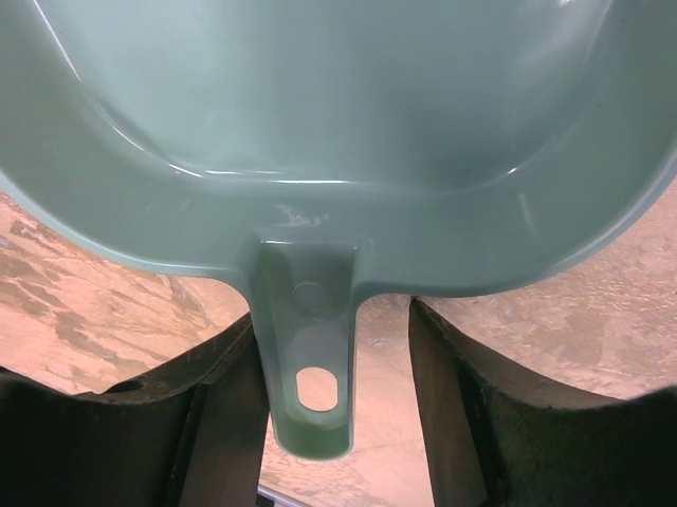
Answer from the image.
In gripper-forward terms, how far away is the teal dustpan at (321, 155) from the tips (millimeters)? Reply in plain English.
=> 13 mm ahead.
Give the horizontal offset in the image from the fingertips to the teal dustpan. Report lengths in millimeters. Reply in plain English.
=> Maybe 6 mm left.
